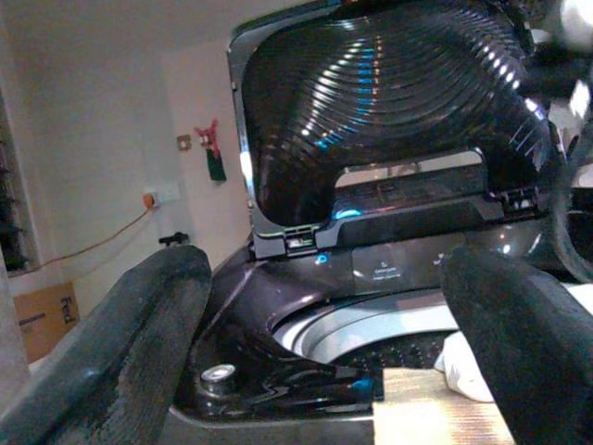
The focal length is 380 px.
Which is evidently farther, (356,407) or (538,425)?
(356,407)

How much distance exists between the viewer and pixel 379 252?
0.601 meters

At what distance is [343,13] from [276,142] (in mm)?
232

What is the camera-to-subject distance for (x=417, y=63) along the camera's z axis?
554 millimetres

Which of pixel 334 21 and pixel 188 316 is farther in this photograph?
pixel 334 21

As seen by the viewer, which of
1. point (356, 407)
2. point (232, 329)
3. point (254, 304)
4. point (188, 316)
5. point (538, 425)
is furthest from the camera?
point (254, 304)

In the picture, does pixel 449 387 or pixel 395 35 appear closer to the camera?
pixel 449 387

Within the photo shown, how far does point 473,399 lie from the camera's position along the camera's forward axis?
194 millimetres

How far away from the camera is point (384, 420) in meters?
0.197

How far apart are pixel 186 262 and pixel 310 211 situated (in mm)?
506

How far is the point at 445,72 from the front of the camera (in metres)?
0.548

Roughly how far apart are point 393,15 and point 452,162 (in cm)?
24.5

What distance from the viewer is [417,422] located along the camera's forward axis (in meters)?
0.193

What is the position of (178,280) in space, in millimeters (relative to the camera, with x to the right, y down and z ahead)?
(-26, 12, 82)

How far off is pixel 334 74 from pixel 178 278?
545 millimetres

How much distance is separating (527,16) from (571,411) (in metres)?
0.722

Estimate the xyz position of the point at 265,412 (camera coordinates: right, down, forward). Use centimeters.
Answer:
(-2.0, 11.1, 22.4)

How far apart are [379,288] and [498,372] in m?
0.538

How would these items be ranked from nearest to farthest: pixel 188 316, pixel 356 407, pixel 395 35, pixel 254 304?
1. pixel 188 316
2. pixel 356 407
3. pixel 254 304
4. pixel 395 35

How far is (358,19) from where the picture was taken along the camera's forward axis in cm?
58.3

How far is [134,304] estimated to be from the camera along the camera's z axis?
0.223ft

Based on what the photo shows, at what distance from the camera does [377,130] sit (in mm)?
551

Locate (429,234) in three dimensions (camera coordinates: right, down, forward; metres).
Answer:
(0.203, 0.015, 0.588)
